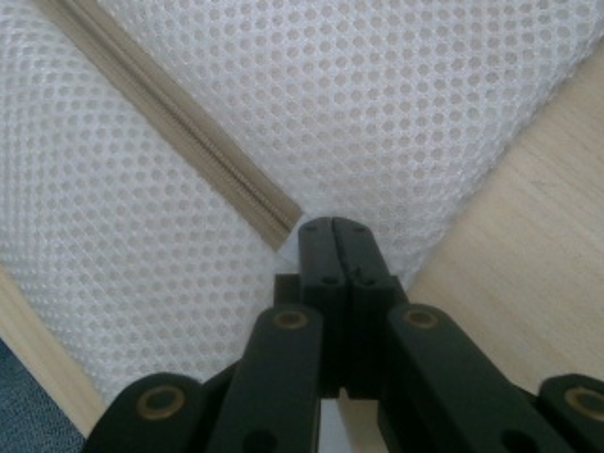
| the strip at pixel (178, 121) camera distance | 12.0 cm. |
| the surface at (231, 174) camera distance | 11.7 cm. |
| true distance the surface at (231, 174) to the strip at pixel (178, 121) | 2.3 cm. |
